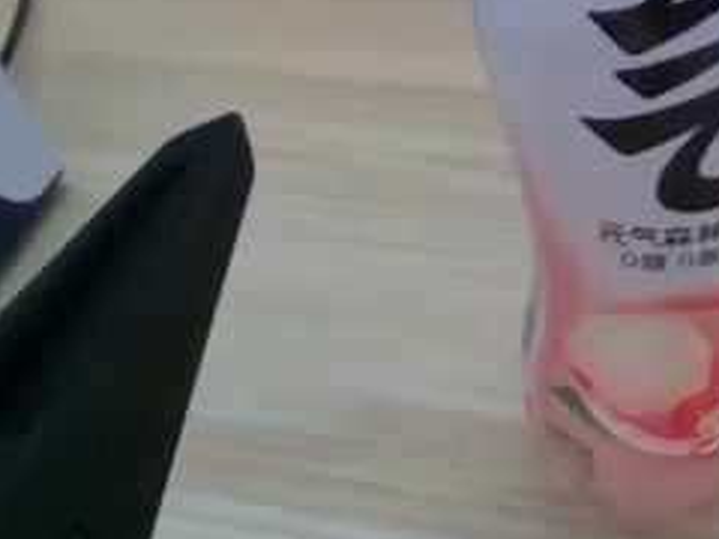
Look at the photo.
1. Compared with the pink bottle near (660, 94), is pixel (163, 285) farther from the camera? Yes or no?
no
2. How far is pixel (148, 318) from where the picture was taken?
3.8 in
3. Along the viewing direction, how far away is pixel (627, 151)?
5.9 in
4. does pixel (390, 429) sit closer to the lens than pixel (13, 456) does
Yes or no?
no
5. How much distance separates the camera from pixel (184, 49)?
17.2 in
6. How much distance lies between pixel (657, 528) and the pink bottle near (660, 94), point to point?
5.6 in
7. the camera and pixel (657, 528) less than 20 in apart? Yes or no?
yes
